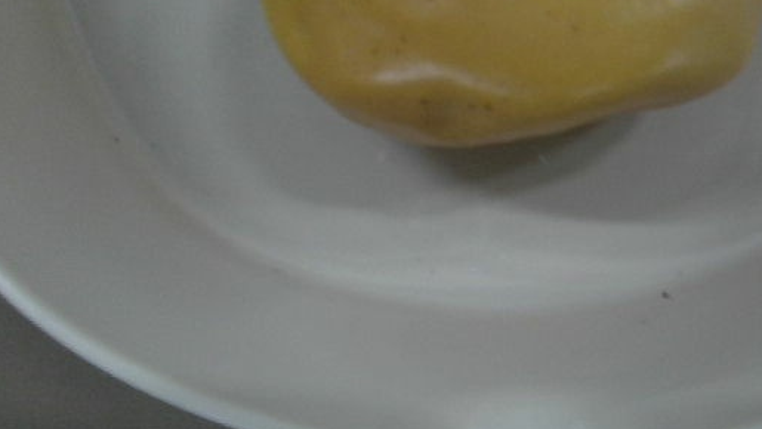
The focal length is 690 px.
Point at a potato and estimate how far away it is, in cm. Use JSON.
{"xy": [512, 30], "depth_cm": 11.9}
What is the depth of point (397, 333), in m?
0.159
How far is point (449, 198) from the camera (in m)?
0.167
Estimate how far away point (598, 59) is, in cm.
12.0
